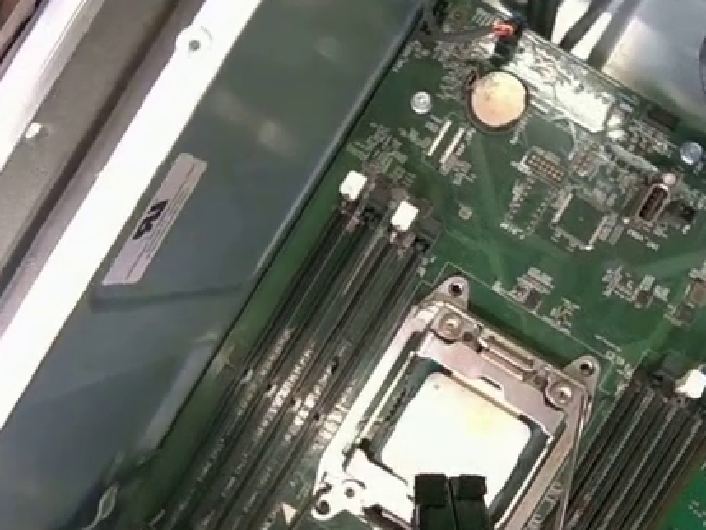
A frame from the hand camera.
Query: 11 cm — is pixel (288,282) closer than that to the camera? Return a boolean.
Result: false
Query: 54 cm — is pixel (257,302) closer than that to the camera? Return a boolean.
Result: true
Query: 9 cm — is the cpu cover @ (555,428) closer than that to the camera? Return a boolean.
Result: false
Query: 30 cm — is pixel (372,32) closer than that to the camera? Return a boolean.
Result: true
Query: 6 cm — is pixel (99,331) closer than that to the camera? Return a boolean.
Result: false
